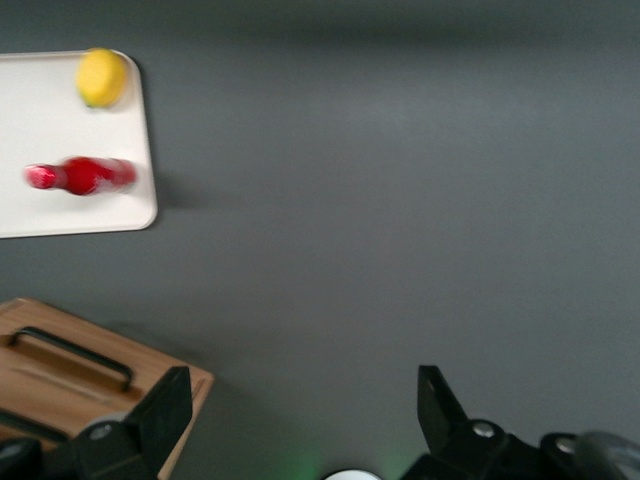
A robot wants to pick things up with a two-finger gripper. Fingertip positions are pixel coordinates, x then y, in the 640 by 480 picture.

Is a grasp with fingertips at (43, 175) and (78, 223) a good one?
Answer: No

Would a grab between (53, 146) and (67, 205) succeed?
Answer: Yes

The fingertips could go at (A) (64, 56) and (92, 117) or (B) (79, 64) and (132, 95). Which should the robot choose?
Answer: B

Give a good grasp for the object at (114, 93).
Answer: [[95, 110], [122, 54]]

